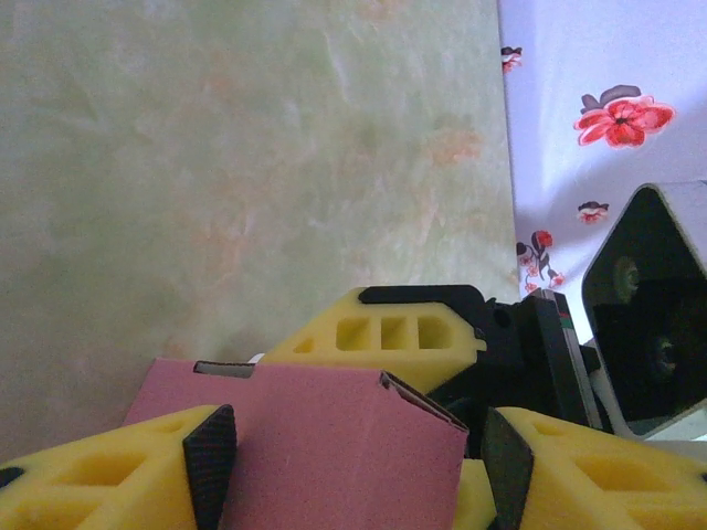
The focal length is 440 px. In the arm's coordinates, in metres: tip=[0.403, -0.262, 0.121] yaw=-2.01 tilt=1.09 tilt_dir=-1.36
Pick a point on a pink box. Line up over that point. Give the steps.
Pink box: at (345, 449)
Where the gripper would land: (205, 371)
Offset right in the image ≈ -0.013 m (measured parallel to the ground, though from here the point appears right of the landing spot)
Offset up in the image ≈ -0.006 m
Image right, in the arm's axes = (cos(yaw), sin(yaw)) = (cos(-2.01), sin(-2.01)) = (-0.425, -0.905)
Image up, in the arm's axes = (-sin(yaw), cos(yaw)) = (0.905, -0.425)
Move = offset right * image right + offset up * image up = -0.013 * (-0.425, -0.905) + (-0.006) * (0.905, -0.425) = (0.000, 0.014) m
Goal = tip + move = (0.403, -0.262) + (0.000, 0.014) = (0.403, -0.248) m
Length of the move = sqrt(0.000^2 + 0.014^2) = 0.014 m
Lined up already (within 0.02 m)? 0.014 < 0.02, so yes
